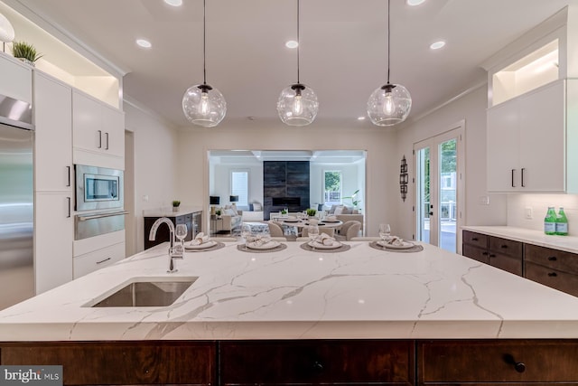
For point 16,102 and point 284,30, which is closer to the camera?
point 16,102

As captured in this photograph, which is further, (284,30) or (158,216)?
(158,216)

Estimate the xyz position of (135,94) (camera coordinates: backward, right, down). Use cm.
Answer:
(-399, -230, -148)

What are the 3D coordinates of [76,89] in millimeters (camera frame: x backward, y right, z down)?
(-2383, -1911, -925)

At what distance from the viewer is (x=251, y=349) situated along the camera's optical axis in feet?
2.90

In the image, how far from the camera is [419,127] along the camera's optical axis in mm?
5098

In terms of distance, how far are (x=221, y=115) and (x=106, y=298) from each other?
152 cm

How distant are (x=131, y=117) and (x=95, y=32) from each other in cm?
201

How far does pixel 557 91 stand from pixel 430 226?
285 centimetres

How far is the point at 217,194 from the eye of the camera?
11.9 m

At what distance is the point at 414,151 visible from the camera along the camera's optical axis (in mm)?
5250

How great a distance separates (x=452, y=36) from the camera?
246 cm

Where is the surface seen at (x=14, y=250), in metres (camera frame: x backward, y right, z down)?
(-1.77, -1.83, 0.39)

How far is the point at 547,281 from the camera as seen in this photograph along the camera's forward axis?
209 cm

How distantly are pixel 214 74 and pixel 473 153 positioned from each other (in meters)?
3.57

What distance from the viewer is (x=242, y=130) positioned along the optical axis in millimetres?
5941

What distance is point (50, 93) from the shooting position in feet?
6.86

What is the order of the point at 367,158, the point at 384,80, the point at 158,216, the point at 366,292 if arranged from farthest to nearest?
1. the point at 367,158
2. the point at 158,216
3. the point at 384,80
4. the point at 366,292

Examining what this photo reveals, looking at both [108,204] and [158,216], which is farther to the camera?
[158,216]

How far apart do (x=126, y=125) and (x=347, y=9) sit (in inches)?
141

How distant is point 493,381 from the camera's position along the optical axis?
0.89 meters

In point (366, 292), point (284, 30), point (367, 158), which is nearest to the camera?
point (366, 292)

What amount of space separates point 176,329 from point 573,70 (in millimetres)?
3250
